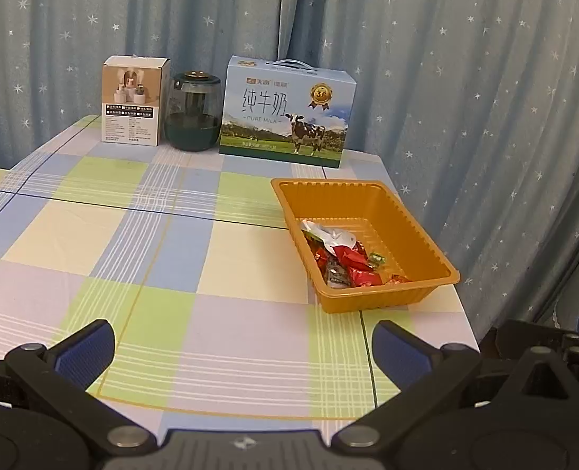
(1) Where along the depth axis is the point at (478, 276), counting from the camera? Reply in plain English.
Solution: The depth is 1373 mm.
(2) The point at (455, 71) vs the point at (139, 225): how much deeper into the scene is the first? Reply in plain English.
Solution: About 367 mm further away.
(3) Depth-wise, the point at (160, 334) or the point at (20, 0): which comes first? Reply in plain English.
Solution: The point at (160, 334) sits closer.
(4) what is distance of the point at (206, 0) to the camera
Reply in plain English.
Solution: Maybe 912 mm.
